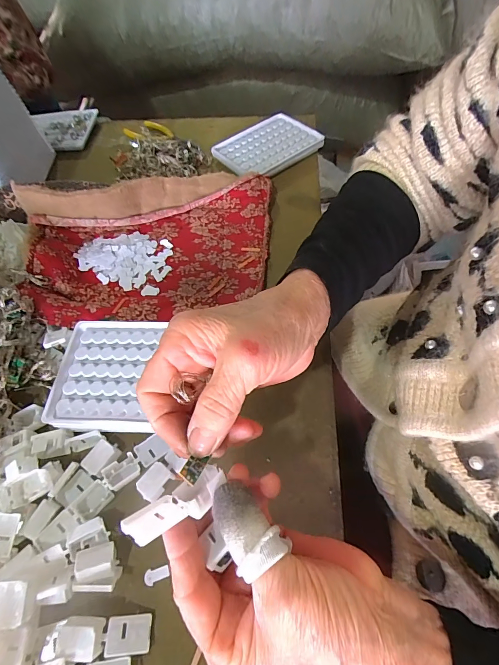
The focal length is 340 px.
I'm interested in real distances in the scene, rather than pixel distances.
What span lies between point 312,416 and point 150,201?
0.30 m

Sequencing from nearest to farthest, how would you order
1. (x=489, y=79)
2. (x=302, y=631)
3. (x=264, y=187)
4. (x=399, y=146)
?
(x=302, y=631)
(x=489, y=79)
(x=399, y=146)
(x=264, y=187)

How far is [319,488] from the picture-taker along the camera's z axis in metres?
0.26

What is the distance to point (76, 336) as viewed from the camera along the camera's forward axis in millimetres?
299

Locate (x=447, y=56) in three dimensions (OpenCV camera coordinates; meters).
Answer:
(0.541, -0.753, 0.914)

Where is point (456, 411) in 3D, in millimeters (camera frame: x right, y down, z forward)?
(126, 48, 204)

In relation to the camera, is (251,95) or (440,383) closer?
(440,383)

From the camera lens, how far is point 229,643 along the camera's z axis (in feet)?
0.52

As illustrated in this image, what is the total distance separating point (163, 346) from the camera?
0.18 meters

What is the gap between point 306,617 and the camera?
147 mm

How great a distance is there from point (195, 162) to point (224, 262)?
0.18 meters

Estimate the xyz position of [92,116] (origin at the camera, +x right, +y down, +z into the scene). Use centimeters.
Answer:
(-22.9, -31.5, 48.8)

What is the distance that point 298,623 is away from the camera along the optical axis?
14.8cm

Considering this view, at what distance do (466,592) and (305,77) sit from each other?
1.31 meters

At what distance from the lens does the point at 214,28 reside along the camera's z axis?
859 mm

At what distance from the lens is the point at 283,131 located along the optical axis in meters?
0.48

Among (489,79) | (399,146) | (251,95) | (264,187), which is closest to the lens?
(489,79)

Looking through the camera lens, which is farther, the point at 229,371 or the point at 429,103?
the point at 429,103

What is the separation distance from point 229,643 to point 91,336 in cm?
24.0

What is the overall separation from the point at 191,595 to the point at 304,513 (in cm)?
10.9

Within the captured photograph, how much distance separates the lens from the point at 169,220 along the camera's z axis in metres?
0.40

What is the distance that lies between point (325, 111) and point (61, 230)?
4.002 feet

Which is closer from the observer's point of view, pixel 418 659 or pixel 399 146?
pixel 418 659
